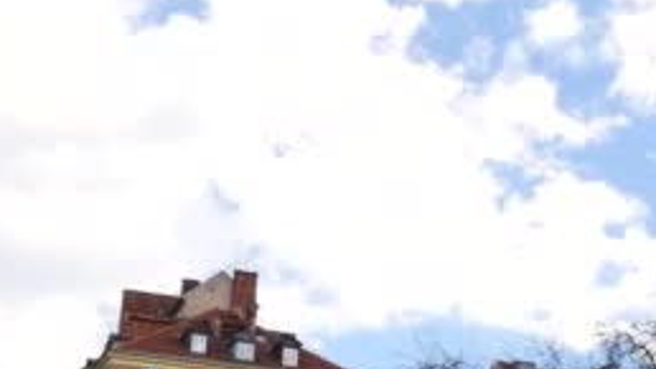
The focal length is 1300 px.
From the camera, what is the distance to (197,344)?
5847 cm

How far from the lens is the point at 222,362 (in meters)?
58.5

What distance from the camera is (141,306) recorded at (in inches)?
2641

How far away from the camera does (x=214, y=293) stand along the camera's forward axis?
65.6 meters
